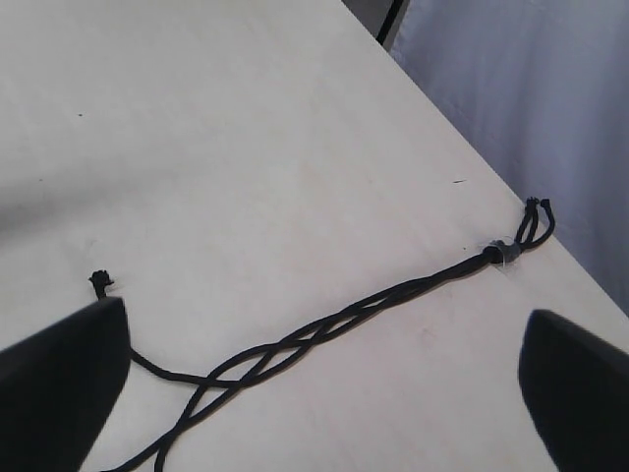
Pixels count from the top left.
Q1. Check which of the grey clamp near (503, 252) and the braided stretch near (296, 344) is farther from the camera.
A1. the grey clamp

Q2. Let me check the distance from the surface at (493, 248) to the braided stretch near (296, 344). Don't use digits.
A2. twenty-nine centimetres

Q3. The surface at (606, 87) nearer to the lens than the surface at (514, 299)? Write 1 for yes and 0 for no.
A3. 0

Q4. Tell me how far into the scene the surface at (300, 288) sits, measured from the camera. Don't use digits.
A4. fifty-two centimetres

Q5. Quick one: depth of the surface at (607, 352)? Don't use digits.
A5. ten centimetres

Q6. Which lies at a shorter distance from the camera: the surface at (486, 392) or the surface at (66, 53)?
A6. the surface at (486, 392)

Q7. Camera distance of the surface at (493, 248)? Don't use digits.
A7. sixty-one centimetres

